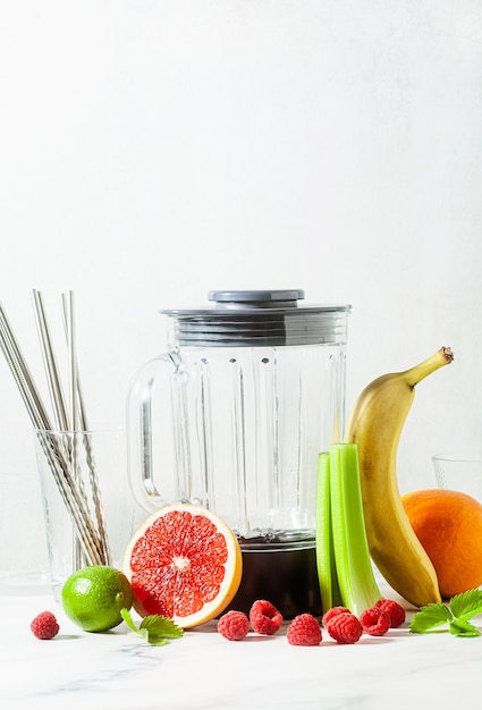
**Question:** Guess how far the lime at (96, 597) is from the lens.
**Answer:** Depth: 132.4 centimetres.

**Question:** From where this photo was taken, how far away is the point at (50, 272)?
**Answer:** Somewhere near 162.9 centimetres.

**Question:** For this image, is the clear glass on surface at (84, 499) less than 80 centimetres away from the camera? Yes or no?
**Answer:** No.

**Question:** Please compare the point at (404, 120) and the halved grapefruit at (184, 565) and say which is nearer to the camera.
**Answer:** Pretty sure it's the halved grapefruit at (184, 565).

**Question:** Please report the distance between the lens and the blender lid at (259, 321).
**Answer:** Maybe 134.7 centimetres.

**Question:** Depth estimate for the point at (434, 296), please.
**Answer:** 165.5 centimetres, roughly.

